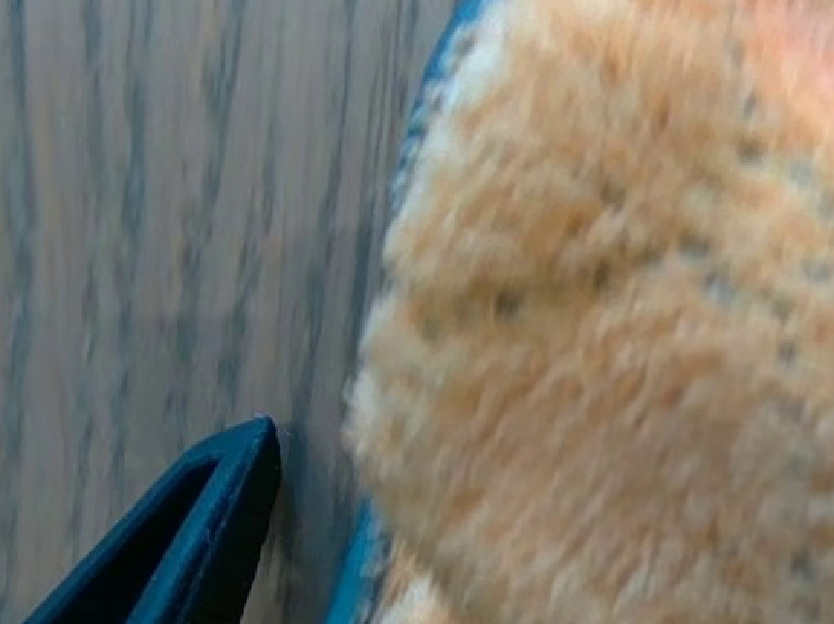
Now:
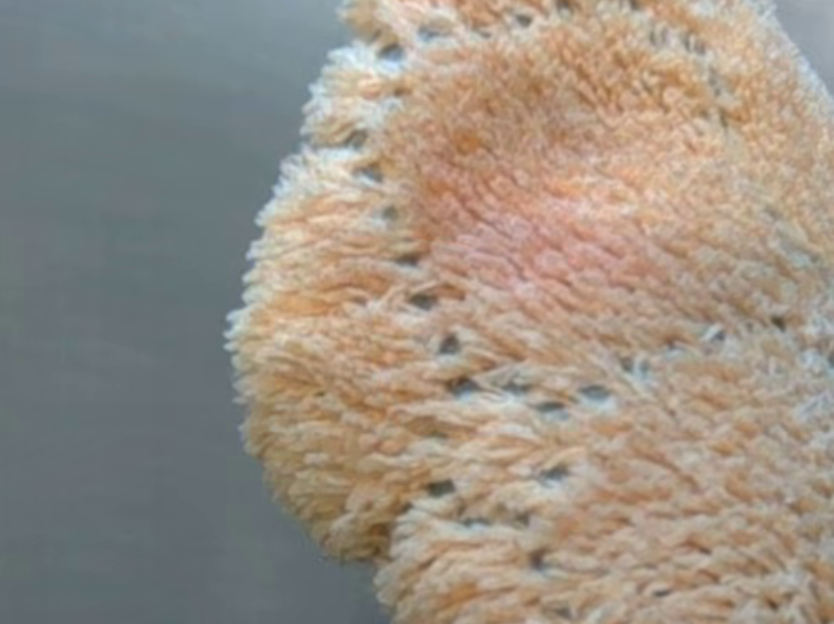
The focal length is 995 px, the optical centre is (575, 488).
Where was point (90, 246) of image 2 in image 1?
out of view
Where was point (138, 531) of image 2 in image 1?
out of view
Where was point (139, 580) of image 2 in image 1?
out of view
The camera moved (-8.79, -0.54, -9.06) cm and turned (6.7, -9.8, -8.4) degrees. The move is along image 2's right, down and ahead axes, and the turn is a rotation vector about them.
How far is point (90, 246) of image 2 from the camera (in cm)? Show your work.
Match in image 1: out of view, so can't triangulate
Depth by eye ≈ 21.3 cm
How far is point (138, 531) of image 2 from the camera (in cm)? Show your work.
Match in image 1: out of view, so can't triangulate
Depth by eye ≈ 23.0 cm
